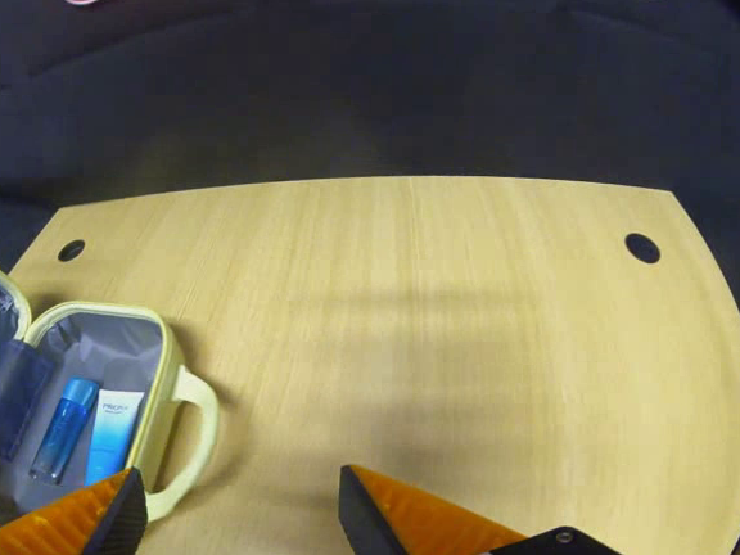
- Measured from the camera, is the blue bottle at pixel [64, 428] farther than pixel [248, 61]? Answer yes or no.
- no
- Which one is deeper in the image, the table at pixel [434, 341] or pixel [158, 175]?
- Comparing the table at pixel [434, 341] and pixel [158, 175], the more distant object is pixel [158, 175].
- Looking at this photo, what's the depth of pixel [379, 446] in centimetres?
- The distance from the camera to pixel [379, 446] is 34.2 cm.
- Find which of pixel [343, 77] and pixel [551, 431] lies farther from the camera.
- Between pixel [343, 77] and pixel [551, 431], the one lying at greater depth is pixel [343, 77].
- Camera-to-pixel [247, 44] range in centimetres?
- Pixel [247, 44] appears at a camera distance of 38.1 cm.
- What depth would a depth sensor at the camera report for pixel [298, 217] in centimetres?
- Seen from the camera, pixel [298, 217] lies at a depth of 56.9 cm.
